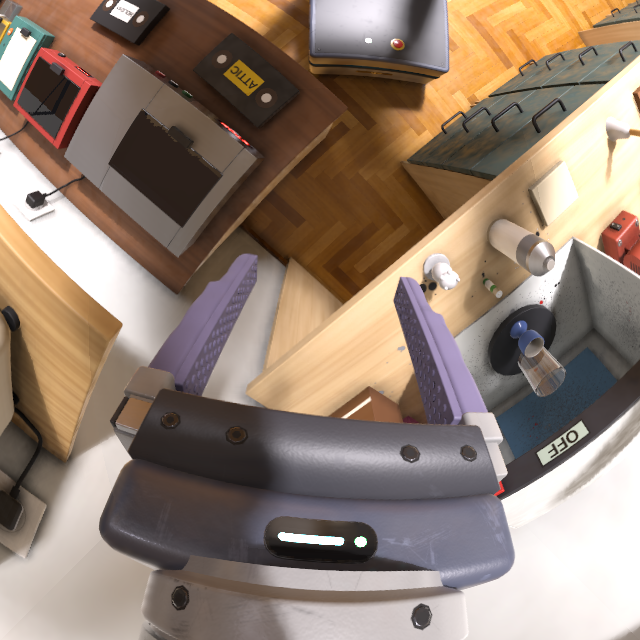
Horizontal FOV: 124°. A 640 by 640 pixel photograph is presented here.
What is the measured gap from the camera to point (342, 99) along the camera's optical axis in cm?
96.0

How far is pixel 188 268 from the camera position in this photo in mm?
617

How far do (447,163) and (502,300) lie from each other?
42.2cm

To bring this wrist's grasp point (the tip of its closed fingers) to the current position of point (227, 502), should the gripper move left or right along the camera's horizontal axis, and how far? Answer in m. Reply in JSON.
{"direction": "left", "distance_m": 0.020}

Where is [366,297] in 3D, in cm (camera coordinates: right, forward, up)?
(7.7, 48.3, 3.7)

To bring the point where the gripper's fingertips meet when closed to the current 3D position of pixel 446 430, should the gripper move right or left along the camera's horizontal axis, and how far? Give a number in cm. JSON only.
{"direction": "right", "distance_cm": 2.6}

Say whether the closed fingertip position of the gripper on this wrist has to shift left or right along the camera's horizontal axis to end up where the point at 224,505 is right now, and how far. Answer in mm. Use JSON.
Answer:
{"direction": "left", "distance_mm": 21}

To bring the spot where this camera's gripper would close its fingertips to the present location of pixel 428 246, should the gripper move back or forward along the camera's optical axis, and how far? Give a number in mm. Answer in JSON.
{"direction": "forward", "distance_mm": 268}

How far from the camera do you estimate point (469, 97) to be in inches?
36.04

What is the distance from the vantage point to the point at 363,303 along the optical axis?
1.604 ft

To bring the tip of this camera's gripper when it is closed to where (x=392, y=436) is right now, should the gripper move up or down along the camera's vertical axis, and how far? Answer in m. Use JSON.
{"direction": "down", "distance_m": 0.050}

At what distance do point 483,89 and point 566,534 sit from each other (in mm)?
1618

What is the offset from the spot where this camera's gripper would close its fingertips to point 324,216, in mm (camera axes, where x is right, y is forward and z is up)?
(15, 1070, 429)

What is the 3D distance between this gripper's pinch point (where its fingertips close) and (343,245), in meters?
1.190

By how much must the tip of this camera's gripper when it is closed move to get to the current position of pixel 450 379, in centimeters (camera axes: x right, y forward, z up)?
(4.1, -7.3, -4.5)

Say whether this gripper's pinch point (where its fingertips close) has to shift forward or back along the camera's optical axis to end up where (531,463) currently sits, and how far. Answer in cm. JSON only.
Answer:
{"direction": "forward", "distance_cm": 10.2}

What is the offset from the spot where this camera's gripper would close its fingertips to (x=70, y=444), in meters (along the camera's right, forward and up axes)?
(-0.282, 0.057, -0.162)

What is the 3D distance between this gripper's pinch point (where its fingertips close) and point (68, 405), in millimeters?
244

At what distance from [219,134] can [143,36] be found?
34.0 centimetres

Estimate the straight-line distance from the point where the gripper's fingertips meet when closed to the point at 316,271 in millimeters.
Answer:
1228
